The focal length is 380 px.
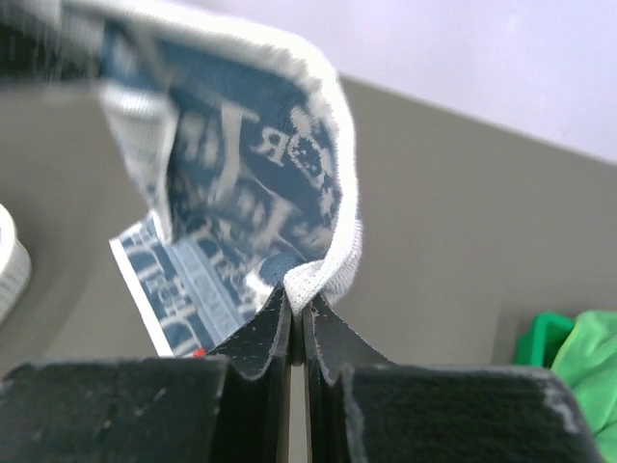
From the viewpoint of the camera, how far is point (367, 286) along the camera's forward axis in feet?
1.623

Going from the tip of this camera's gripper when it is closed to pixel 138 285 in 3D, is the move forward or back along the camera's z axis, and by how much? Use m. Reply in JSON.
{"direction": "forward", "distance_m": 0.321}

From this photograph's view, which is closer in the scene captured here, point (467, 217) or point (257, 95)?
point (257, 95)

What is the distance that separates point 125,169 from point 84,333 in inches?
9.32

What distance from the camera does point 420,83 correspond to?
2.069ft

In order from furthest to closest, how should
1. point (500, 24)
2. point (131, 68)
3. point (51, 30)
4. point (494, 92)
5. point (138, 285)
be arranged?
point (494, 92), point (500, 24), point (138, 285), point (131, 68), point (51, 30)

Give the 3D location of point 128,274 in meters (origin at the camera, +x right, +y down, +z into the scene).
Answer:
(-0.228, 0.050, 0.476)

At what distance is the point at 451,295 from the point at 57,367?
51.6 cm

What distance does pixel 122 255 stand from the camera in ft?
1.596

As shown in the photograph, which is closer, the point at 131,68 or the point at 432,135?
the point at 131,68

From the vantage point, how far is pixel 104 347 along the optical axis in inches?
17.13

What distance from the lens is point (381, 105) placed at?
0.644 metres

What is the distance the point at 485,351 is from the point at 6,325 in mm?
577

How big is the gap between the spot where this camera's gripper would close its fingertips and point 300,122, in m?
0.062

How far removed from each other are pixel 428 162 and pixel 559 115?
22.2 cm

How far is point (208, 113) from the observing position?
0.511 ft

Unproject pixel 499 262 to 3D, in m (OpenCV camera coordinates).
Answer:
(0.268, 0.039, 0.526)

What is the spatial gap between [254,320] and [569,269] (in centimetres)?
58.0

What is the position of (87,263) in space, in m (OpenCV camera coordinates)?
(-0.282, 0.037, 0.478)

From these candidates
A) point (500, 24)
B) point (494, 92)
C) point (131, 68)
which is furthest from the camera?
point (494, 92)

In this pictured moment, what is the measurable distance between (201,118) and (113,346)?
377 millimetres

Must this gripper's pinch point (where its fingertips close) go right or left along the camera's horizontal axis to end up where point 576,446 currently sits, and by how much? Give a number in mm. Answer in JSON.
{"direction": "right", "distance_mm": 25}

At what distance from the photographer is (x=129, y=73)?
0.456 ft

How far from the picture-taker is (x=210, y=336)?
44.9cm

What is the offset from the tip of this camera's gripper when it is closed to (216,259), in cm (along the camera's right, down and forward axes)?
(-11.4, 1.2, 33.7)

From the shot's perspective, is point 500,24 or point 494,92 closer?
point 500,24

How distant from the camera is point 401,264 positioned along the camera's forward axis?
1.683 ft
